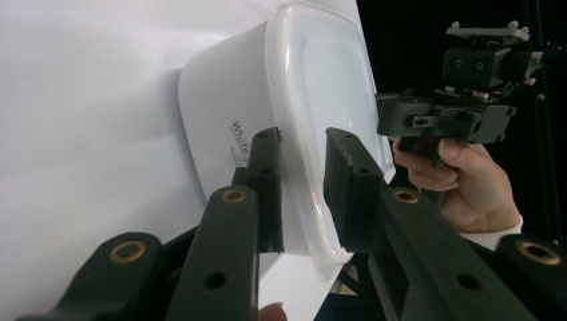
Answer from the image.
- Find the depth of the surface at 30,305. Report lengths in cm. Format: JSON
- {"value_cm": 8.6}
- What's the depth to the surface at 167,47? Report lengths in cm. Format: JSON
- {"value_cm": 14.3}
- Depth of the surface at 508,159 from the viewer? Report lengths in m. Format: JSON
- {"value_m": 1.070}
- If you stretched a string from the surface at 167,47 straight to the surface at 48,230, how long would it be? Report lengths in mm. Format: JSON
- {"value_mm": 95}
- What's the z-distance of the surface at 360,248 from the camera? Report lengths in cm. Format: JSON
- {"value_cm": 8.5}
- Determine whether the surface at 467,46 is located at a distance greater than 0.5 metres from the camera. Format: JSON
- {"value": false}
